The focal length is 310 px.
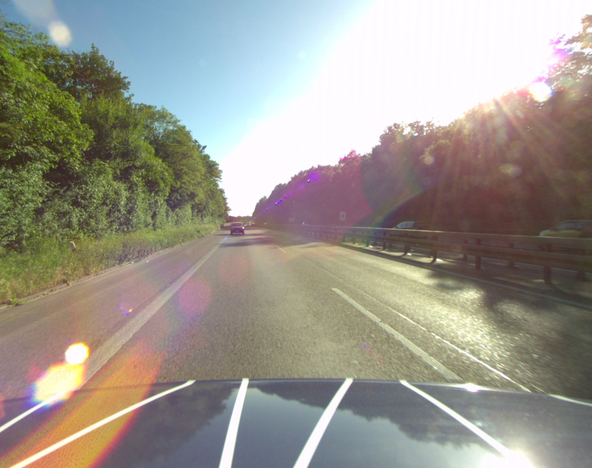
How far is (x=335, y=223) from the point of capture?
77549mm

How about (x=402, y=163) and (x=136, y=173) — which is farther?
(x=402, y=163)

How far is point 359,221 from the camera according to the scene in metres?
63.2

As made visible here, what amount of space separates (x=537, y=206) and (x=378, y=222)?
26.0 meters

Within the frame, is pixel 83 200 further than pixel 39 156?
Yes

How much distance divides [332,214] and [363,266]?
6631cm

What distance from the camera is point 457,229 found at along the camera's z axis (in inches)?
1260

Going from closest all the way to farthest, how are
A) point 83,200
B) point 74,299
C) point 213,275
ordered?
point 74,299, point 213,275, point 83,200

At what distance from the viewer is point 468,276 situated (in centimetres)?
957

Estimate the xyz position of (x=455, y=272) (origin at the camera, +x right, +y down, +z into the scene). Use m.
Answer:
(4.61, 1.13, 10.16)

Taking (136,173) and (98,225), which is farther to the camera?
(136,173)

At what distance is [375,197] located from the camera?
51623mm

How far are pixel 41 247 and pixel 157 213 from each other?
17765mm

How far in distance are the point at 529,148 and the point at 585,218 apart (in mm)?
6511

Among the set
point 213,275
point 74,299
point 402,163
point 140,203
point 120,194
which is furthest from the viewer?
point 402,163

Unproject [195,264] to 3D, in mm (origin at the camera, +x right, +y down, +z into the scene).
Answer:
(-4120, 1239, 11852)

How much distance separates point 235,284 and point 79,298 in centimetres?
380

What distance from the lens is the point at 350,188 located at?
65484mm

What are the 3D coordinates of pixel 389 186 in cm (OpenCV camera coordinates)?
(1310, -703, 4822)

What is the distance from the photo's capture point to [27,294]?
5.88m

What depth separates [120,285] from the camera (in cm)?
808

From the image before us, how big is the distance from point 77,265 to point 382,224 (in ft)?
161

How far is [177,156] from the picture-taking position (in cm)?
3796
